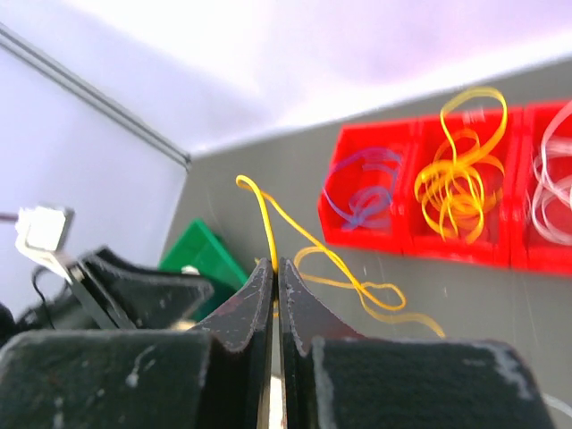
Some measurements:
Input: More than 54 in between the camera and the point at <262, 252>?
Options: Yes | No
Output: No
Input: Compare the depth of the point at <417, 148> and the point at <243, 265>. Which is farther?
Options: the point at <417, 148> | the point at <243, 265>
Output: the point at <243, 265>
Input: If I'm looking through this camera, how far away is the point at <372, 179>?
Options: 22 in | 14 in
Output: 22 in
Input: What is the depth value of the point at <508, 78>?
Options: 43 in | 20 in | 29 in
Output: 20 in
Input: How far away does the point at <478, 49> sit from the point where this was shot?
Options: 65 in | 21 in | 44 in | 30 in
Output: 21 in
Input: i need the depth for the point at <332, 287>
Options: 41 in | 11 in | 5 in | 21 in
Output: 21 in
